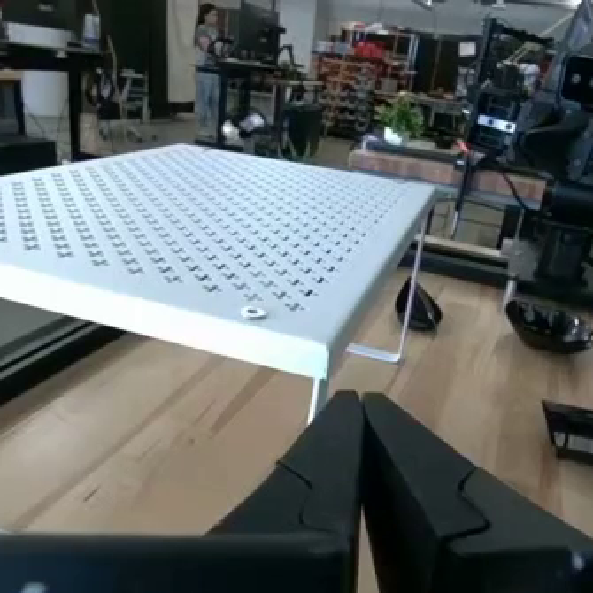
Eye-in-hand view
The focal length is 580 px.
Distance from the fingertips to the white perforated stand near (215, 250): sixteen centimetres.
